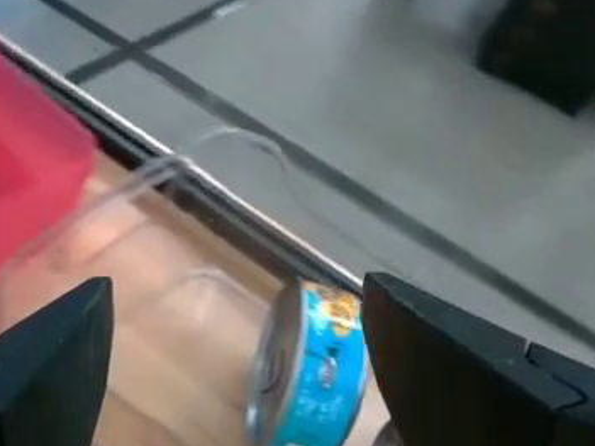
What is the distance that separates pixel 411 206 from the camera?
184.0 centimetres

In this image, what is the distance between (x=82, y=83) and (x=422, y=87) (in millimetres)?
1354

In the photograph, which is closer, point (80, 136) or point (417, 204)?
point (80, 136)

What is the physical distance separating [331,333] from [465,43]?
8.886 ft

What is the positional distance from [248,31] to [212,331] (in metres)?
2.086

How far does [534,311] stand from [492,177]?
1.815 feet

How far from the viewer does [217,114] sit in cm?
182.9

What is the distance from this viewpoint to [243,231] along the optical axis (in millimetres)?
376

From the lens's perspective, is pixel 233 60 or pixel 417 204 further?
pixel 233 60

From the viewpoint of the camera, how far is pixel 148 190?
387mm

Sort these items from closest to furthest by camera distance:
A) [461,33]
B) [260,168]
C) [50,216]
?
[50,216] → [260,168] → [461,33]

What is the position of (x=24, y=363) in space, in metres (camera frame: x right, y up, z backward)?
(-0.035, -0.018, -0.066)

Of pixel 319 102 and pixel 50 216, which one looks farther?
pixel 319 102

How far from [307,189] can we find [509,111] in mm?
1122

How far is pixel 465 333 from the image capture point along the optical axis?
0.275 ft

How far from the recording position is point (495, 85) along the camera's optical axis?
8.269 feet

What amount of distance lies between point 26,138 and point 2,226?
10.7 cm

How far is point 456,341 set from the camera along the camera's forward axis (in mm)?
81

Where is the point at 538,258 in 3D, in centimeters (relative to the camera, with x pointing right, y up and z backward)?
(72.9, -10.9, -186.9)

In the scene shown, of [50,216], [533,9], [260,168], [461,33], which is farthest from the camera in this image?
[461,33]

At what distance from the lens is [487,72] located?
2.572m

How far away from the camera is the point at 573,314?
1.750m

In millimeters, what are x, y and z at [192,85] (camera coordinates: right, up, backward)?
(-369, 480, -1892)
